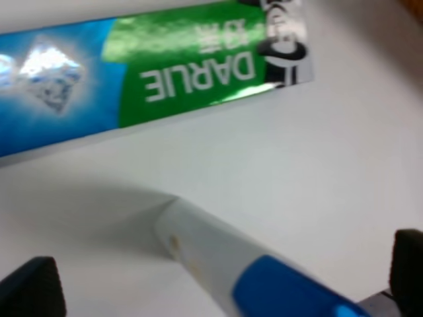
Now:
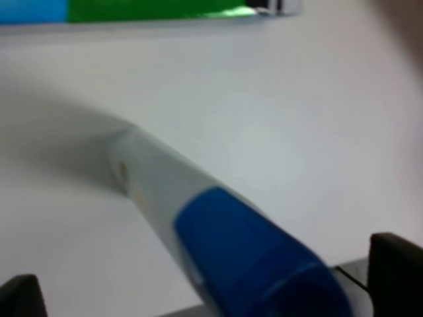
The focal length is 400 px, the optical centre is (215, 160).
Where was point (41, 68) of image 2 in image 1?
[86, 179]
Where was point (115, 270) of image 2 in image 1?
out of view
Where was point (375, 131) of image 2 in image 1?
[392, 173]
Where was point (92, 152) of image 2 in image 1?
[140, 244]
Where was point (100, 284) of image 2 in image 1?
out of view
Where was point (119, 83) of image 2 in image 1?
[154, 178]
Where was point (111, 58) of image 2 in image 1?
[144, 158]
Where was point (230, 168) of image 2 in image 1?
[265, 233]
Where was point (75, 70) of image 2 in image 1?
[115, 175]
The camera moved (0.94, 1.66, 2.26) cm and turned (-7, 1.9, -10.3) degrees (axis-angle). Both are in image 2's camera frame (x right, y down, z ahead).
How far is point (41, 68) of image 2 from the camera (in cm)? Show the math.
In image 1: (86, 179)
Lens distortion: small
With the camera's turn undone = (86, 179) rotated by (7, -1.9, 10.3) degrees = (74, 105)
Shift in y = 105 - 68 = 37 px
Pixels from centre = 105 - 160 = -55 px
Depth = (focal length * move down - pixels from centre * move ahead) / shift = (400 * 1.66 - (-55) * 2.26) / 37 = (664 - (-124.3)) / 37 = 788.3 / 37 = 21.3 cm
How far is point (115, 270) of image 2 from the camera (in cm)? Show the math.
In image 1: out of view, so can't triangulate
Depth ≈ 25.5 cm
